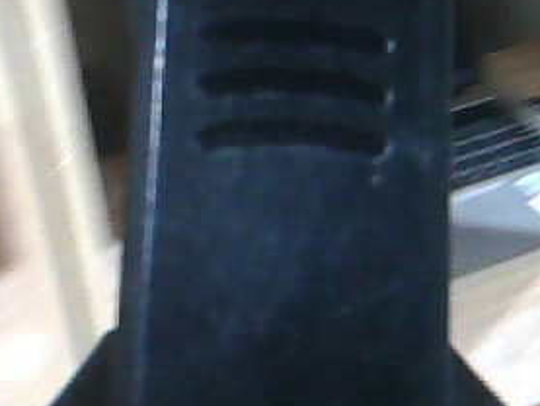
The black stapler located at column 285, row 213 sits 9.7 centimeters from the camera.
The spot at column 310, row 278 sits 9.5 centimeters from the camera.
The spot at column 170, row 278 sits 9.3 centimeters from the camera.
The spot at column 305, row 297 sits 9.5 centimeters from the camera.
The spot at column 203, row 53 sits 9.9 centimeters from the camera.
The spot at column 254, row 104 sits 9.9 centimeters from the camera.
